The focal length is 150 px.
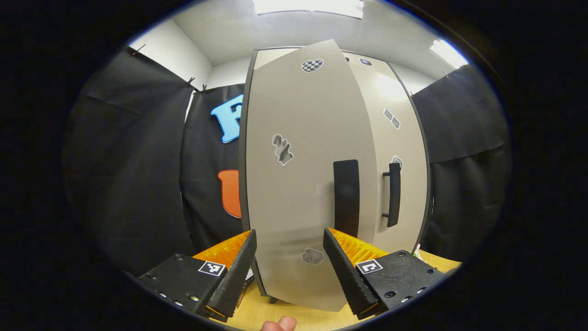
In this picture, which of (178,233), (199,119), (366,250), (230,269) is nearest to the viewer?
(230,269)

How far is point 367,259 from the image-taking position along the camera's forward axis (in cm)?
7.7

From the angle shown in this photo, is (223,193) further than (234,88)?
No

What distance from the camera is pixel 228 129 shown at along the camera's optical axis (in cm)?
74.9

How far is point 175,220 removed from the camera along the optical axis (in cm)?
52.3

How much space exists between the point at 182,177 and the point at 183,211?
0.208 meters

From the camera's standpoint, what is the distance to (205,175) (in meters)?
0.669

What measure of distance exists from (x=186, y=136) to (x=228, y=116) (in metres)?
0.286

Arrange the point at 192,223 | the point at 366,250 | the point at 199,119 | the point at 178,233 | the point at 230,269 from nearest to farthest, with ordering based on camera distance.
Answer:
the point at 230,269
the point at 366,250
the point at 178,233
the point at 192,223
the point at 199,119

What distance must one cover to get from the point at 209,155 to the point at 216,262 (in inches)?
30.04

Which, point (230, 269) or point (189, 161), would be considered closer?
point (230, 269)

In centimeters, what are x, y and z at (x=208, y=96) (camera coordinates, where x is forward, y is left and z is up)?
(76.2, 56.9, 54.8)

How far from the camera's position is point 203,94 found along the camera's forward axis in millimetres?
757

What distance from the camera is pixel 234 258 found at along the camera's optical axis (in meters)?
0.084

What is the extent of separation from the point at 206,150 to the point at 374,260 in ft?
2.782

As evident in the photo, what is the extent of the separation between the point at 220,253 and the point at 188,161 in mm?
759

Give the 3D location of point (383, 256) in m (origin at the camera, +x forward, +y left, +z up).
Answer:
(0.070, -0.063, -0.070)

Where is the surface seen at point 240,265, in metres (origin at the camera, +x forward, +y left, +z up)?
(0.080, 0.039, -0.082)

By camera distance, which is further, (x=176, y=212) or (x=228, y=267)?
(x=176, y=212)

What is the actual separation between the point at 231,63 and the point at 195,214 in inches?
62.11

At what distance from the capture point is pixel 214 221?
640 millimetres

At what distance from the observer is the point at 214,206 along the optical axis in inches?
25.68

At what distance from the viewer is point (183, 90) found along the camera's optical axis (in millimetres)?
588
